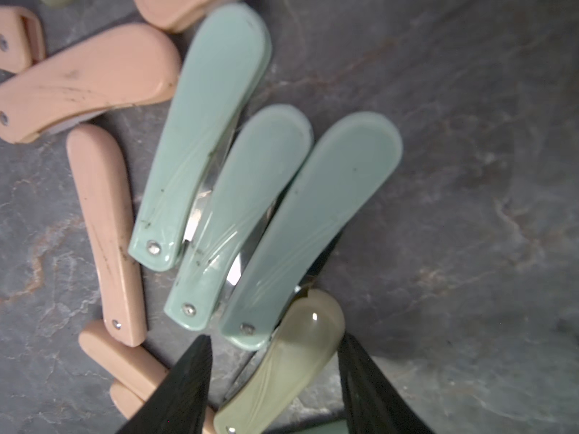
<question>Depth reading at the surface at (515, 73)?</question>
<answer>6.7 cm</answer>
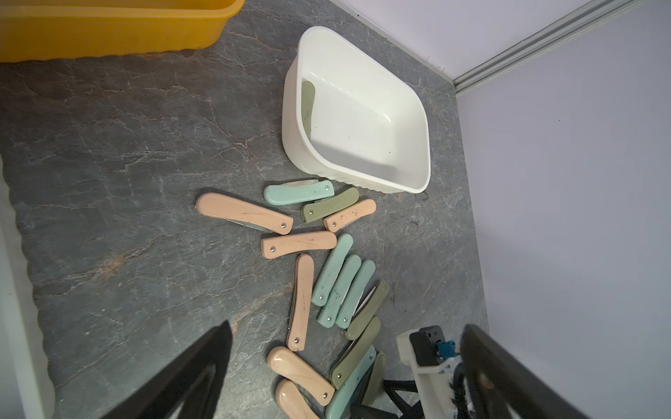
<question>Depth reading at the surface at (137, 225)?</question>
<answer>19.9 cm</answer>
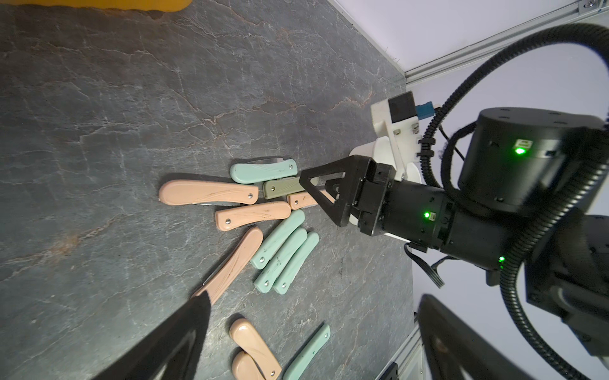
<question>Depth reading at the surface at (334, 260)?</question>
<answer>37.2 cm</answer>
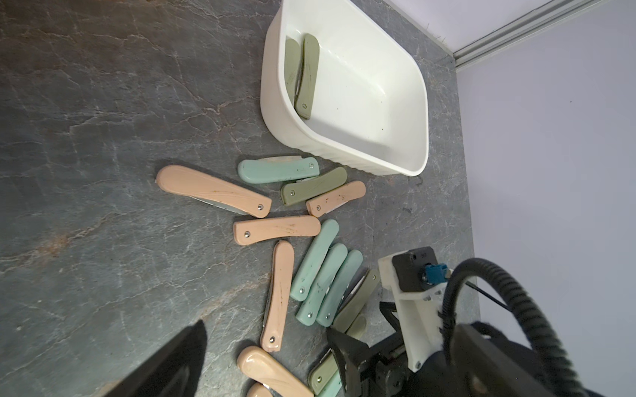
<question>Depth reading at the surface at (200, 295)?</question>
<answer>21.8 cm</answer>
